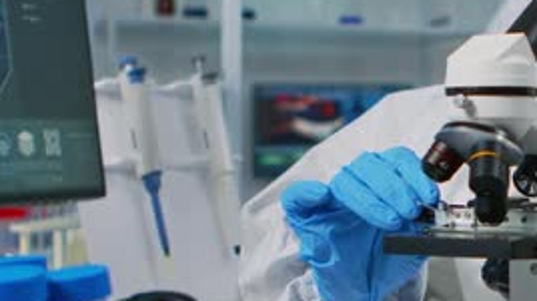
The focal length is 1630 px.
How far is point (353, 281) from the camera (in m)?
1.480
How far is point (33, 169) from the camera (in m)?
1.328
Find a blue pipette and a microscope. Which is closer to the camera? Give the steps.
Blue pipette: pixel (143, 139), depth ≈ 181.4 cm
Microscope: pixel (527, 227), depth ≈ 122.9 cm
Depths: 122.9 < 181.4
Closer to the camera: microscope
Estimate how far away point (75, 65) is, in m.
1.398
